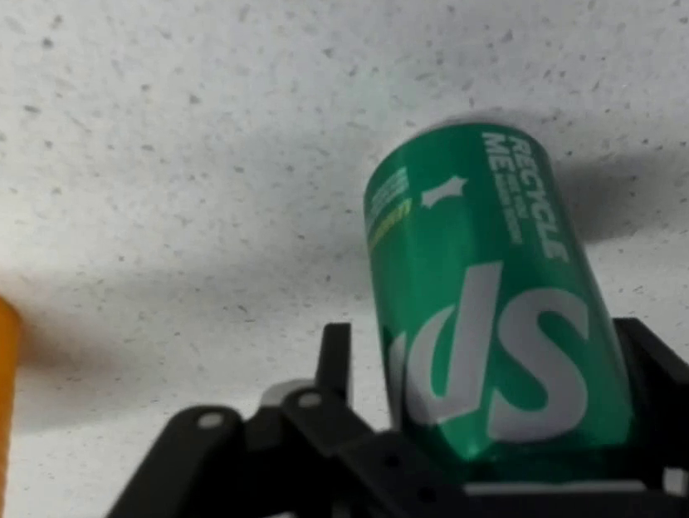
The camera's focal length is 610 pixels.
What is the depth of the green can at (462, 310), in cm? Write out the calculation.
Physical size ~ 5.3 cm
Edge pixels: (378, 323), (599, 291)
Size in the image = sqrt((599 - 378)**2 + (323 - 291)**2) = 223 px
Distance = focal length * physical size / size in the image = 610 * 5.3 / 223 = 14.5 cm
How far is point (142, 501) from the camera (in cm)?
9.2
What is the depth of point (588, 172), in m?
0.191
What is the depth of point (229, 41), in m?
0.141
